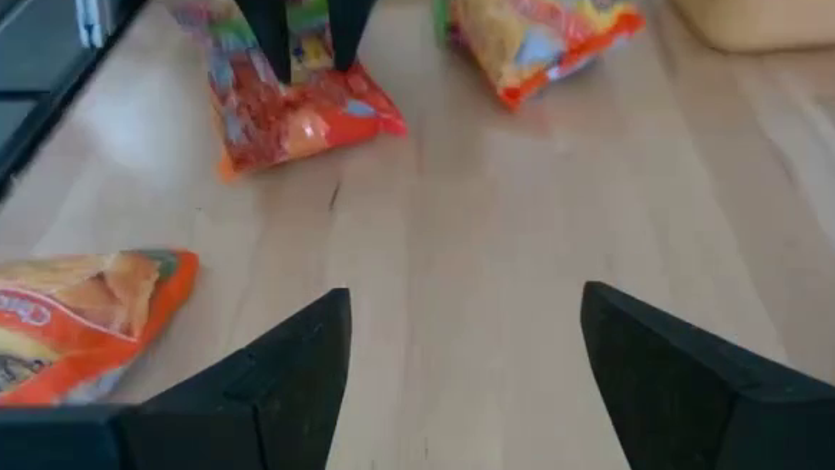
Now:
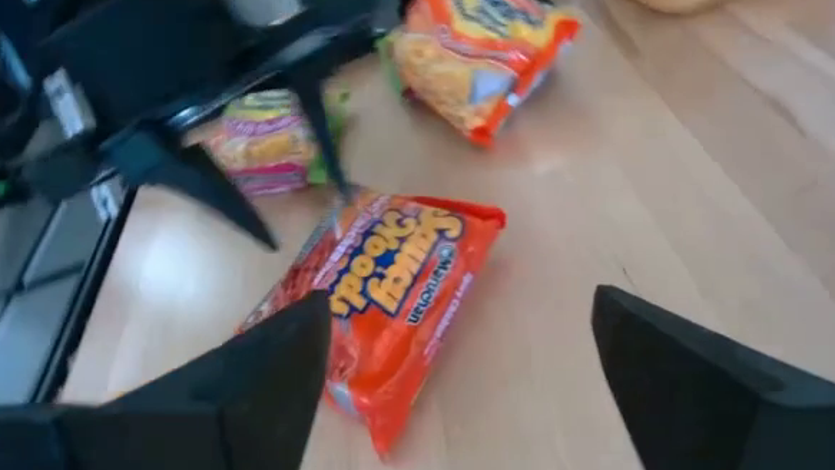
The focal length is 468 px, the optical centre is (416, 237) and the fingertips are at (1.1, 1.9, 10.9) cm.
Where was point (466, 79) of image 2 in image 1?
[517, 36]
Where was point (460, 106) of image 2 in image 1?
[503, 61]
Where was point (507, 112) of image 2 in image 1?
[543, 83]
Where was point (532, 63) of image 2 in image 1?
[584, 44]
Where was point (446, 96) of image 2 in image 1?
[492, 46]
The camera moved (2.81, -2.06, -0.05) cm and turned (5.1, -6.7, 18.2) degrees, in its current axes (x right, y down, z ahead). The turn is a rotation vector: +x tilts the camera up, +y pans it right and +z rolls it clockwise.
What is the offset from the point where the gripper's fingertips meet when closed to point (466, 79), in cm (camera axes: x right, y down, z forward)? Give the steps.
Match in image 1: (517, 36)
Lens distortion: small
With the camera's turn undone = (517, 36) rotated by (-5.1, 6.7, -18.2) degrees = (509, 50)
Parallax in x = 509 − 466 = 43 px
Pixels from centre = 509 − 416 = 93 px
Depth = (focal length × move right − pixels from centre × move ahead) / parallax = (468 × 2.81 − 93 × (-0.05)) / 43 = (1315.08 − (-4.65)) / 43 = 1319.73 / 43 = 30.7 cm
Right of the camera = (x − centre x) × depth / focal length = (466 − 416) × 30.7 / 468 = 3.3 cm
Down from the camera = (y − centre y) × depth / focal length = (79 − 237) × 30.7 / 468 = -10.4 cm
Offset = (right, down, depth) − fingertips = (3.3, -10.4, 30.7) − (1.1, 1.9, 10.9) = (2.2, -12.3, 19.8) cm
Between the fingers? no
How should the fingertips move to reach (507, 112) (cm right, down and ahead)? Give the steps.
Match in image 1: (543, 83)
Lens distortion: small
With the camera's turn undone = (543, 83) rotated by (-5.1, 6.7, -18.2) degrees = (549, 83)
Parallax in x = 549 − 507 = 42 px
Pixels from centre = 549 − 416 = 133 px
Depth = (focal length × move right − pixels from centre × move ahead) / parallax = (468 × 2.81 − 133 × (-0.05)) / 42 = (1315.08 − (-6.65)) / 42 = 1321.73 / 42 = 31.5 cm
Right of the camera = (x − centre x) × depth / focal length = (507 − 416) × 31.5 / 468 = 6.1 cm
Down from the camera = (y − centre y) × depth / focal length = (112 − 237) × 31.5 / 468 = -8.4 cm
Offset = (right, down, depth) − fingertips = (6.1, -8.4, 31.5) − (1.1, 1.9, 10.9) = (5.0, -10.3, 20.6) cm
Between the fingers? no
